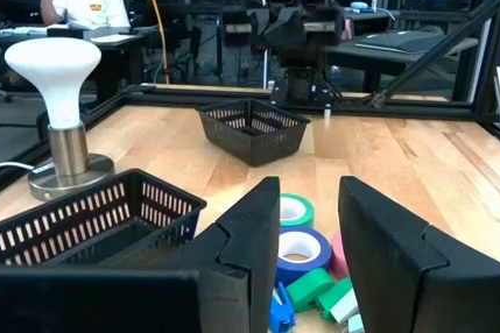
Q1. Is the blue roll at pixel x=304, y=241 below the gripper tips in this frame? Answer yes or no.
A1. Yes.

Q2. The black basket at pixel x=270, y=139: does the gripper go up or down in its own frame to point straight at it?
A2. down

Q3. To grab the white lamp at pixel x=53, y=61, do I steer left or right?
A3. left

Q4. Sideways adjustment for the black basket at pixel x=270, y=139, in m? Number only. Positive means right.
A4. -0.014

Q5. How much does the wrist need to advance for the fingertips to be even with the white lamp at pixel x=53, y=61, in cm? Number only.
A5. 29.9

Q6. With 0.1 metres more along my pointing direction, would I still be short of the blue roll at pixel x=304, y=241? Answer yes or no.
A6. Yes.

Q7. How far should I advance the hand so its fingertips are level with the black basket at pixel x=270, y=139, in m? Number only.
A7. 0.407

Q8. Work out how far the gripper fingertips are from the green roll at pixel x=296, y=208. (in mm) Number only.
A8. 295

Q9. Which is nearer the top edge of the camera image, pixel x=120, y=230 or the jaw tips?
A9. The jaw tips.

